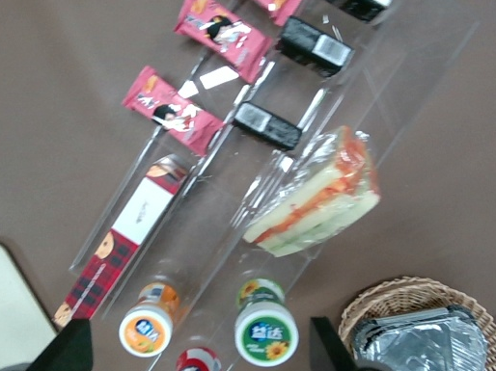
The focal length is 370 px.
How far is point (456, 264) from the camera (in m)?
0.547
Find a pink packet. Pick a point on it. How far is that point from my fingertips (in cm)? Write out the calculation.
Where the fingertips would meet: pixel (203, 320), depth ≈ 15.5 cm
Pink packet: pixel (205, 19), depth ≈ 44.5 cm
Forward = object depth − fingertip depth = 44.5 − 15.5 = 29.0 cm
Right of the fingertips ≈ -1.7 cm
Down from the fingertips ≈ -26.2 cm
Total distance = √(forward² + right² + down²) = √(29.0² + (-1.7)² + (-26.2)²) = 39.1 cm
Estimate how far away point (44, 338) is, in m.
0.581
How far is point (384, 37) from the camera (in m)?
0.369
